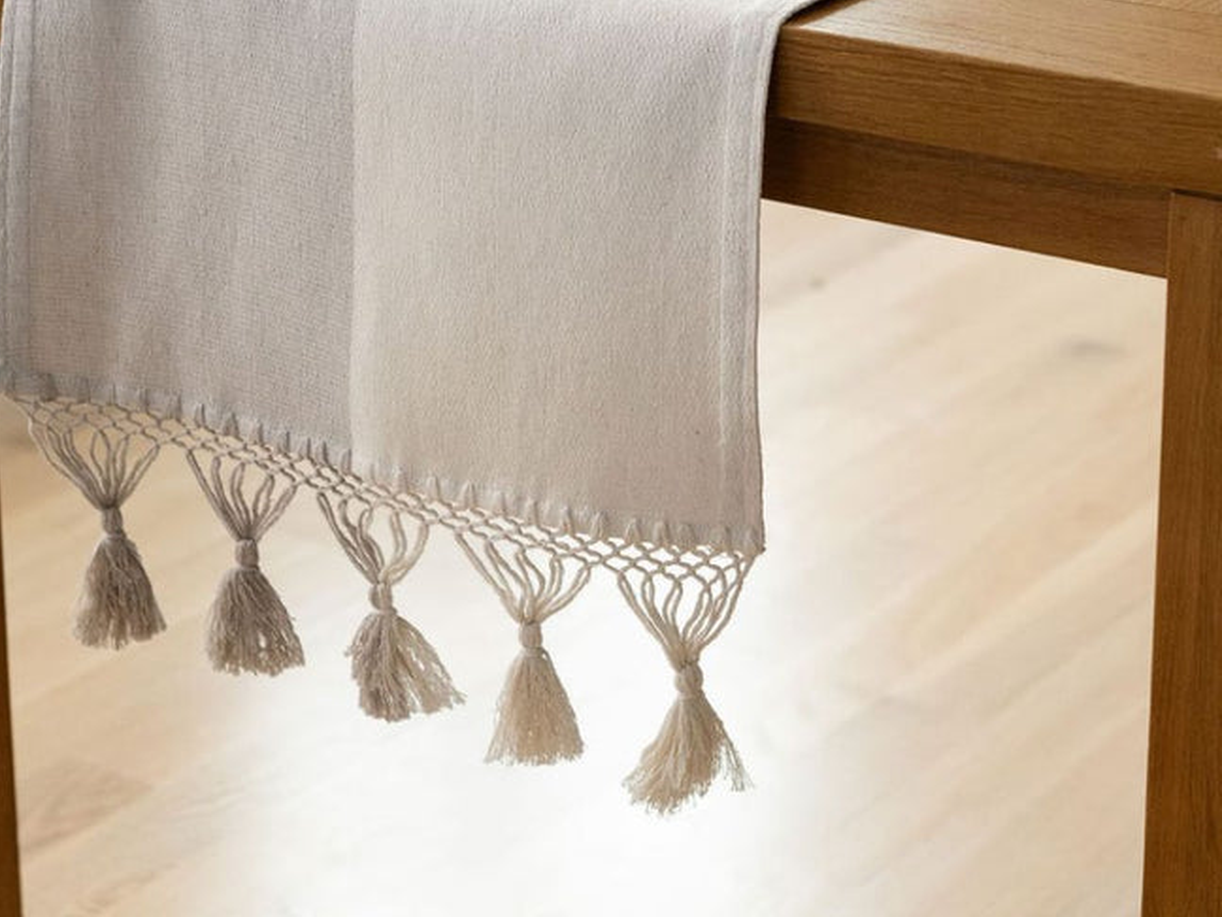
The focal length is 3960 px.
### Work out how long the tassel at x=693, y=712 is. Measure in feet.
0.3ft.

